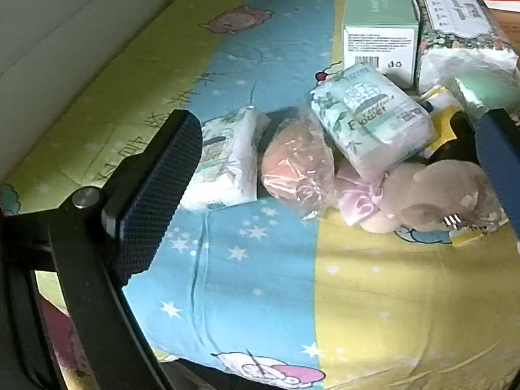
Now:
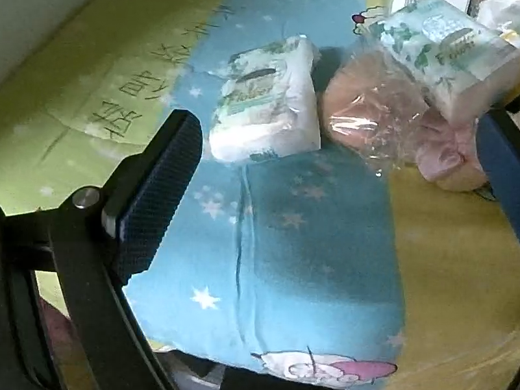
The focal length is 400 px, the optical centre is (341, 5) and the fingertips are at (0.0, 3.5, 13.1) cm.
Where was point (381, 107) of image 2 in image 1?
[299, 168]
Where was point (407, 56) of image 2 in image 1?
[328, 122]
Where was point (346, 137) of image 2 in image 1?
[277, 190]
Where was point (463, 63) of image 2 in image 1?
[371, 128]
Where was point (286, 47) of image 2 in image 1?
[237, 116]
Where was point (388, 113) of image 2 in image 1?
[306, 172]
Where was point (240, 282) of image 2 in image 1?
[194, 299]
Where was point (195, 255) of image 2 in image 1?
[165, 278]
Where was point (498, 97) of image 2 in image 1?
[409, 153]
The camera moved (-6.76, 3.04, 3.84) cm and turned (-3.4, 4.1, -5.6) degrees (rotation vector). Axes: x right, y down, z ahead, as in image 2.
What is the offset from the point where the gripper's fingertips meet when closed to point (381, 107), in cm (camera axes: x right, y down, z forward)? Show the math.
Same point in image 1: (299, 168)
Lens distortion: significant, but it mostly cancels in the depth
With the camera's turn undone = (299, 168) rotated by (3.4, -4.1, 5.6) degrees = (257, 136)
Parallax in x = 257 - 381 = -124 px
Pixels from centre = 257 - 341 = -84 px
Depth = (focal length · move right - pixels from centre · move ahead) / parallax = (400 · (-6.76) - (-84) · 3.84) / (-124) = (-2704 - (-322.56)) / (-124) = -2381.44 / (-124) = 19.2 cm
Right of the camera = (x - centre x) · depth / focal length = (381 - 341) · 19.2 / 400 = 1.9 cm
Down from the camera = (y - centre y) · depth / focal length = (107 - 5) · 19.2 / 400 = 4.9 cm
Offset = (right, down, depth) - fingertips = (1.9, 4.9, 19.2) - (0.0, 3.5, 13.1) = (1.9, 1.4, 6.1) cm
Between the fingers? no
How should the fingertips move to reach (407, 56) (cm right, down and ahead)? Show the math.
Same point in image 1: (328, 122)
Lens distortion: small
With the camera's turn undone = (328, 122) rotated by (3.4, -4.1, 5.6) degrees = (290, 94)
Parallax in x = 290 - 407 = -117 px
Pixels from centre = 290 - 341 = -51 px
Depth = (focal length · move right - pixels from centre · move ahead) / parallax = (400 · (-6.76) - (-51) · 3.84) / (-117) = (-2704 - (-195.84)) / (-117) = -2508.16 / (-117) = 21.4 cm
Right of the camera = (x - centre x) · depth / focal length = (407 - 341) · 21.4 / 400 = 3.5 cm
Down from the camera = (y - centre y) · depth / focal length = (56 - 5) · 21.4 / 400 = 2.7 cm
Offset = (right, down, depth) - fingertips = (3.5, 2.7, 21.4) - (0.0, 3.5, 13.1) = (3.5, -0.8, 8.3) cm
Between the fingers? no
